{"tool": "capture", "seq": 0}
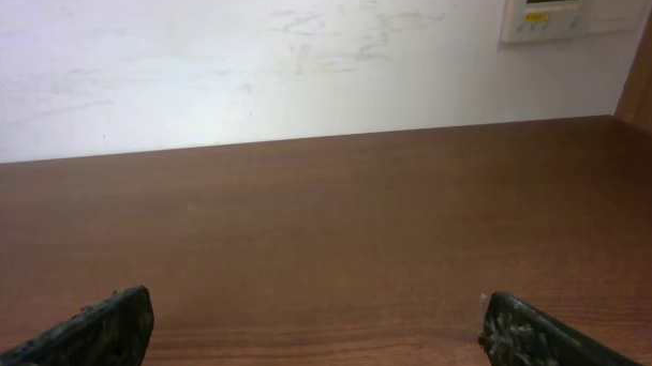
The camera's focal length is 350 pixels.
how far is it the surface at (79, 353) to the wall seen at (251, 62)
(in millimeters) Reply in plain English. Going straight from the surface at (79, 353) to the wall seen at (251, 62) covers 543 mm.
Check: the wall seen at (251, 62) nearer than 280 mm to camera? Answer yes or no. no
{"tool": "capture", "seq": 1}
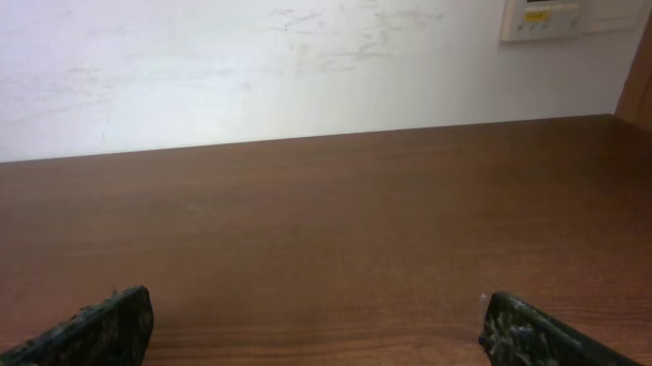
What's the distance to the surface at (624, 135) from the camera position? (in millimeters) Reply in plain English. The camera sees the surface at (624, 135) at a depth of 550 mm.
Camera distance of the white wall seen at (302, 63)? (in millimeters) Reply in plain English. From the look of it, the white wall seen at (302, 63) is 560 mm from the camera.
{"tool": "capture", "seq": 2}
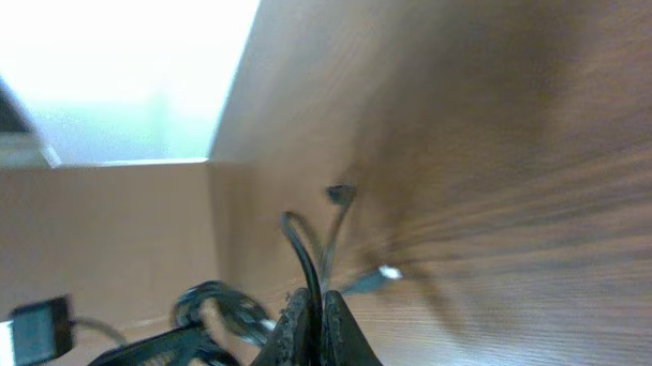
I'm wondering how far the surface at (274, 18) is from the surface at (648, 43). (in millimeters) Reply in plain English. The direct distance between the surface at (648, 43) and the surface at (274, 18) works out to 403 mm.
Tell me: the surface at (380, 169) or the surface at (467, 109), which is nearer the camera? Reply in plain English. In this photo, of the surface at (380, 169) and the surface at (467, 109), the one closer to the camera is the surface at (467, 109).
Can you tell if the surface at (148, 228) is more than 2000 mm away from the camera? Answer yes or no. no
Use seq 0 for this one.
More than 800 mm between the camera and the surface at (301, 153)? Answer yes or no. no
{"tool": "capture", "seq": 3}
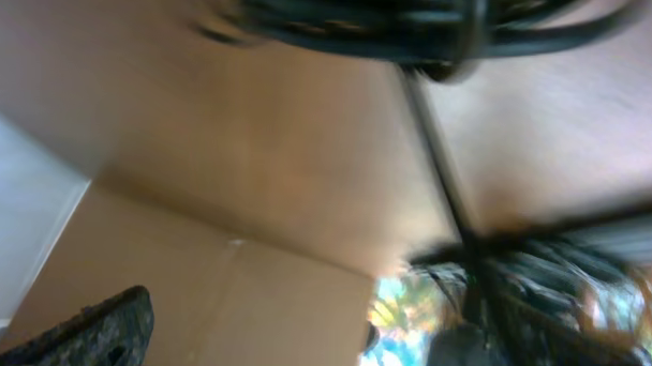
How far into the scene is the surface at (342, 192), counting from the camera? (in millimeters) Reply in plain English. In this image, the depth of the surface at (342, 192) is roughly 410 mm.
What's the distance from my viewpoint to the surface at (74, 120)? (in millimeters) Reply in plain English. From where the picture was taken, the surface at (74, 120) is about 459 mm away.
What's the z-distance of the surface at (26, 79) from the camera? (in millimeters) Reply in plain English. The camera is separated from the surface at (26, 79) by 376 mm.
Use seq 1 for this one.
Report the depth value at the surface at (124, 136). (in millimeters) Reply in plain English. The surface at (124, 136) is at a depth of 605 mm.
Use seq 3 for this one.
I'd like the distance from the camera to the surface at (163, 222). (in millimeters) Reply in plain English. The z-distance from the camera to the surface at (163, 222) is 893 mm.
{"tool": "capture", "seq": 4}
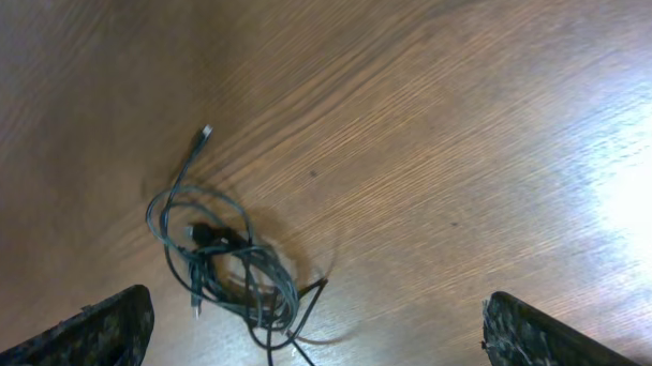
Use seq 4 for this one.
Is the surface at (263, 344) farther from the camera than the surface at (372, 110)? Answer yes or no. yes
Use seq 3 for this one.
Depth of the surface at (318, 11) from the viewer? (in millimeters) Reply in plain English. In camera coordinates, the surface at (318, 11) has a depth of 170 mm.
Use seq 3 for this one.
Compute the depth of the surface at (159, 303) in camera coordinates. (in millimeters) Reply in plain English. The camera sees the surface at (159, 303) at a depth of 839 mm.
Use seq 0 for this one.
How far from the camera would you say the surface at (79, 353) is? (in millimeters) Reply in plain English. The camera's distance to the surface at (79, 353) comes out to 67 mm.
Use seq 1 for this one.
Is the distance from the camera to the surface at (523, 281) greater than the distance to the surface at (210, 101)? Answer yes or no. no
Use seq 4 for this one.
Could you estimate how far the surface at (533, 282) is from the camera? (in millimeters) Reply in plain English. The surface at (533, 282) is at a depth of 276 mm.
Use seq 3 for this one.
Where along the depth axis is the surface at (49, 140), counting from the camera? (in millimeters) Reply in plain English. The surface at (49, 140) sits 604 mm from the camera.
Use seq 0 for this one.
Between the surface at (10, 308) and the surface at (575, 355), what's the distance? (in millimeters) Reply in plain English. The Euclidean distance from the surface at (10, 308) to the surface at (575, 355) measures 438 mm.
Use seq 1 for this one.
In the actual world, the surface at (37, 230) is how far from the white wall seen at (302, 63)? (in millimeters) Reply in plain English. Taking depth into account, the surface at (37, 230) and the white wall seen at (302, 63) are 432 mm apart.
